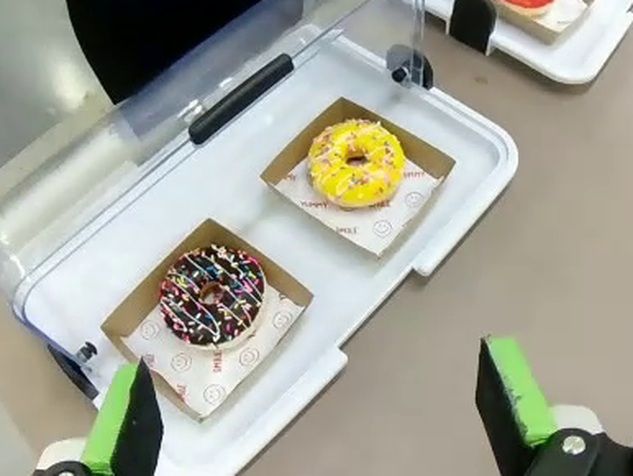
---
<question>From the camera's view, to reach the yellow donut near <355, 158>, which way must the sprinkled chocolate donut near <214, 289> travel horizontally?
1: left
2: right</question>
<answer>2</answer>
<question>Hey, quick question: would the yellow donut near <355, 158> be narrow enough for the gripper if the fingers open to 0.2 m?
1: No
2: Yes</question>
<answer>2</answer>
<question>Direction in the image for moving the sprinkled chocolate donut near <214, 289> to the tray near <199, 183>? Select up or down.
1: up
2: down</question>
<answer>1</answer>
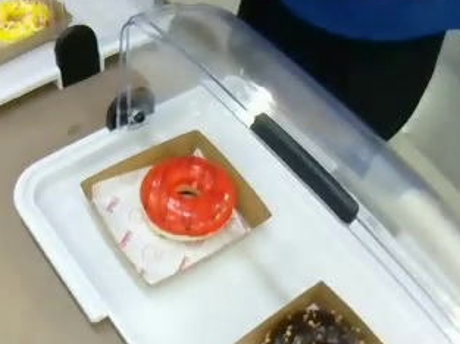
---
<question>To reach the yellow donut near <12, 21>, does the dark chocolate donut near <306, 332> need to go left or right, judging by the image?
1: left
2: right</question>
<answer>1</answer>
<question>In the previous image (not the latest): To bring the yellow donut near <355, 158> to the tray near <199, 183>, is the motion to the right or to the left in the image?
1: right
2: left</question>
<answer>2</answer>
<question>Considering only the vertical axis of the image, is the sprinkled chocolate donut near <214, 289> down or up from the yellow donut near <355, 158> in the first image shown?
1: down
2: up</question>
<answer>1</answer>
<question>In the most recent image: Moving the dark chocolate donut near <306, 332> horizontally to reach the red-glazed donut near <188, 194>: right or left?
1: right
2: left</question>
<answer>2</answer>
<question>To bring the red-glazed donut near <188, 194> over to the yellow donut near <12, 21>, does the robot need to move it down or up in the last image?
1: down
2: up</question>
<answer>2</answer>
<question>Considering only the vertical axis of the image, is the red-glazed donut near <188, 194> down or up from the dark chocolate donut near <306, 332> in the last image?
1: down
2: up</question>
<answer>2</answer>
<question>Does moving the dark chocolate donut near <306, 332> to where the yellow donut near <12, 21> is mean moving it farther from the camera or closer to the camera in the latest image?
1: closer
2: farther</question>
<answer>2</answer>
